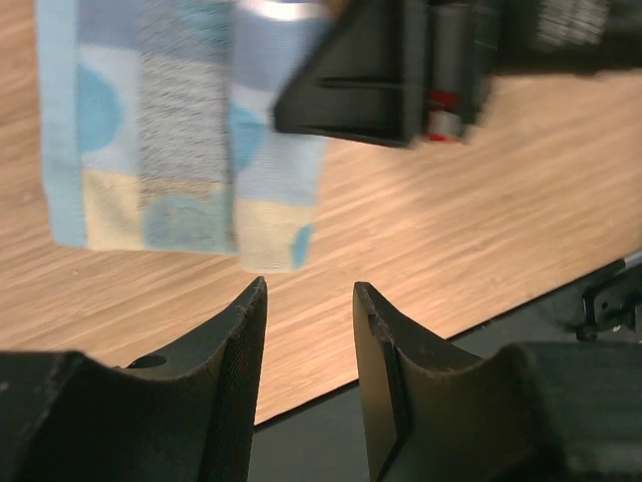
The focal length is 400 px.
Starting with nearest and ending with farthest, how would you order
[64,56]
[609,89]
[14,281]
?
[64,56] < [14,281] < [609,89]

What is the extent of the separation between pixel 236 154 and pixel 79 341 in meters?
0.157

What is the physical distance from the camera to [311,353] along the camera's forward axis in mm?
284

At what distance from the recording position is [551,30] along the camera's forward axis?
0.127 m

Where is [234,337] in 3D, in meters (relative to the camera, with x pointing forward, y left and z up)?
(0.090, 0.020, -0.022)

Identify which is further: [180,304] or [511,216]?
[511,216]

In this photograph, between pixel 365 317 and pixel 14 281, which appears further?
pixel 14 281

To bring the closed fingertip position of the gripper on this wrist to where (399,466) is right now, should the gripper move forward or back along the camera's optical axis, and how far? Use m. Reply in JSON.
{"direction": "back", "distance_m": 0.072}

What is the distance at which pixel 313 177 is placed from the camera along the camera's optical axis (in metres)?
0.212

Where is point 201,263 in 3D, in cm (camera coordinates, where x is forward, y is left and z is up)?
(24.7, 7.6, -1.3)

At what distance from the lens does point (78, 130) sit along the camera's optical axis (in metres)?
0.196

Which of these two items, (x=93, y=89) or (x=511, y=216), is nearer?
(x=93, y=89)

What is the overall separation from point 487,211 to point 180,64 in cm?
22.0

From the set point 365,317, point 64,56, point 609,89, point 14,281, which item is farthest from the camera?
point 609,89

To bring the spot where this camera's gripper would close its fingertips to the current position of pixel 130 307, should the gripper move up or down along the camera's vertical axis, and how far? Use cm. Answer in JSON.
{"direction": "down", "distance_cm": 2.2}

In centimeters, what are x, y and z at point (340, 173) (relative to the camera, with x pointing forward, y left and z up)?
(25.1, -1.2, 4.4)

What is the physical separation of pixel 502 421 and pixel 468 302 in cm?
28.0

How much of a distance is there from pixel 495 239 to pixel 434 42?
0.620 feet

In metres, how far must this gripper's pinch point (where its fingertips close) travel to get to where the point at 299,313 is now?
0.127

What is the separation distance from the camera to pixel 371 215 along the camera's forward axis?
0.264m

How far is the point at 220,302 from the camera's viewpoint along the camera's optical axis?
0.257m

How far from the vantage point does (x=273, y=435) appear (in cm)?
29.4

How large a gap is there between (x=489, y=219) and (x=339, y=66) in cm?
17.3

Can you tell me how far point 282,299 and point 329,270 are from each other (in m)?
0.037

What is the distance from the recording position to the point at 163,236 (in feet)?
0.731

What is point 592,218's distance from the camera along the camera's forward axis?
1.007 ft

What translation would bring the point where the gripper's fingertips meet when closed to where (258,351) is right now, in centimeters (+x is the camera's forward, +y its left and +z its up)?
(-2.6, 1.7, -1.6)
